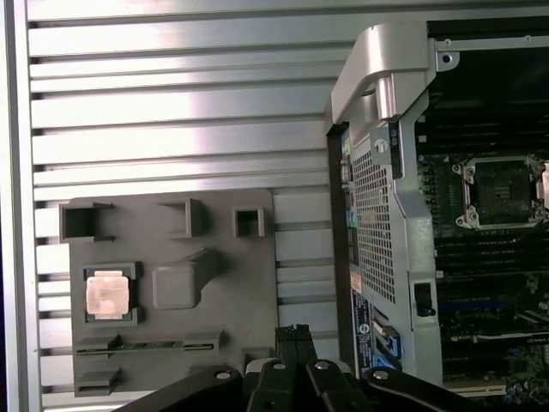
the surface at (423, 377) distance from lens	19.9 centimeters
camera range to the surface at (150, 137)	37.1 centimeters
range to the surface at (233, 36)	37.6 centimeters
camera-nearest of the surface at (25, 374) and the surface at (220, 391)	the surface at (220, 391)
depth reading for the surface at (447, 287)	34.9 centimeters
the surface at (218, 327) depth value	36.0 centimeters
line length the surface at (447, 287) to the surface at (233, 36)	35.4 centimeters
